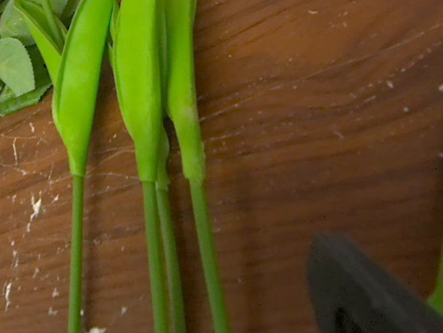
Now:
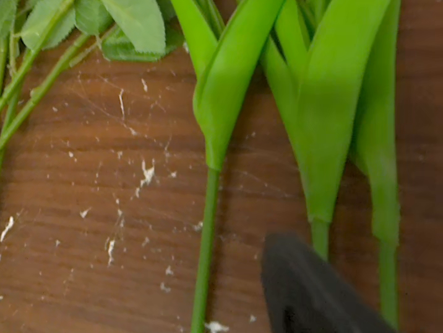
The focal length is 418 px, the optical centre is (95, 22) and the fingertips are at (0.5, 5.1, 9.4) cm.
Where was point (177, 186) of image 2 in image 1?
[60, 208]
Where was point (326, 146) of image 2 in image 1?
[140, 109]
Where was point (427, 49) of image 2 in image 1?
[231, 15]
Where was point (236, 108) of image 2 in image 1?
[90, 114]
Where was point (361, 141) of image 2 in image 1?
[169, 98]
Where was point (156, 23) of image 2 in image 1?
[26, 66]
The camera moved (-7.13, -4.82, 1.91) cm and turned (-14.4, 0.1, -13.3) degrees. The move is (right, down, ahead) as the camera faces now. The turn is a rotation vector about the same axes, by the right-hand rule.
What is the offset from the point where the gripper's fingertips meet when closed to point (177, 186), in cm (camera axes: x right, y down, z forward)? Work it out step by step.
Match in image 1: (60, 208)
Lens distortion: small
With the camera's turn undone = (60, 208) rotated by (14.4, -0.1, 13.3) degrees = (34, 82)
Disparity in x = 34 - 177 = -143 px
Pixels from centre = 34 - 95 = -61 px
Depth = (focal length * move right - pixels from centre * move ahead) / disparity = (418 * (-7.13) - (-61) * 1.91) / (-143) = (-2980.34 - (-116.51)) / (-143) = -2863.83 / (-143) = 20.0 cm
Right of the camera: about 3.9 cm
Down from the camera: about 7.3 cm
Offset = (right, down, depth) - fingertips = (3.9, 7.3, 20.0) - (0.5, 5.1, 9.4) = (3.4, 2.2, 10.6) cm
Between the fingers? no
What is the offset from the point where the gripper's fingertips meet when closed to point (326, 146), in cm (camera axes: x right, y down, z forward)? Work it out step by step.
Match in image 1: (140, 109)
Lens distortion: small
With the camera's turn undone = (140, 109) rotated by (14.4, -0.1, 13.3) degrees = (130, 11)
Disparity in x = 130 - 326 = -196 px
Pixels from centre = 130 - 95 = 35 px
Depth = (focal length * move right - pixels from centre * move ahead) / disparity = (418 * (-7.13) - 35 * 1.91) / (-196) = (-2980.34 - 66.85) / (-196) = -3047.19 / (-196) = 15.5 cm
Right of the camera: about 8.5 cm
Down from the camera: about 4.3 cm
Offset = (right, down, depth) - fingertips = (8.5, 4.3, 15.5) - (0.5, 5.1, 9.4) = (8.0, -0.8, 6.1) cm
Between the fingers? no
